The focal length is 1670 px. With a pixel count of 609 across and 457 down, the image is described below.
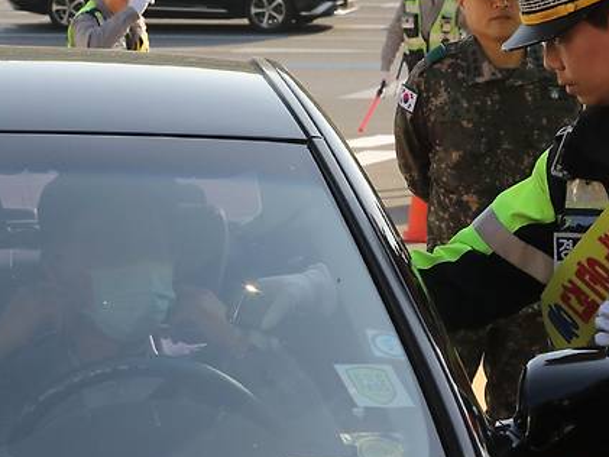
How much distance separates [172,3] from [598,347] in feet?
62.5

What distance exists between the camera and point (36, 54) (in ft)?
11.3

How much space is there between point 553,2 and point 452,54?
7.02ft

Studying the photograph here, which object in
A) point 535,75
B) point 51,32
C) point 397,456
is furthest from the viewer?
point 51,32

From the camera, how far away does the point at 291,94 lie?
3182 mm

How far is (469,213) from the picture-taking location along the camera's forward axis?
5.13 metres

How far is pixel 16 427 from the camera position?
2.48 metres

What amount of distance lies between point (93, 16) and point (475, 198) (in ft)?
17.9

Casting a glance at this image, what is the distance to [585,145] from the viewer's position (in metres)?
3.09

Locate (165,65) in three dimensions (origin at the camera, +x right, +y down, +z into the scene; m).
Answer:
(-0.28, -0.33, 3.36)

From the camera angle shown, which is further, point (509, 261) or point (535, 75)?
point (535, 75)

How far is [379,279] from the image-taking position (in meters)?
2.72

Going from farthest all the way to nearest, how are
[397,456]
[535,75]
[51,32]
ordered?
1. [51,32]
2. [535,75]
3. [397,456]

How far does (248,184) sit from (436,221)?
7.87 ft

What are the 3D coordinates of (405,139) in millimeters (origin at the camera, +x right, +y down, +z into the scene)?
(321, -282, 5281)

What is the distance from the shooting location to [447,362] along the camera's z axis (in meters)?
2.64

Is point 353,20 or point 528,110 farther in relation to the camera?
point 353,20

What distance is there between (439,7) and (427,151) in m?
6.16

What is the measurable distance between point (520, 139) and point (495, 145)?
84 mm

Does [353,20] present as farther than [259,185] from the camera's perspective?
Yes

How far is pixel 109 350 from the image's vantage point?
2.63 m

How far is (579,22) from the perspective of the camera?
9.68ft

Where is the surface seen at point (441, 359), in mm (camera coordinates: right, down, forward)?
(216, 206, 2622)
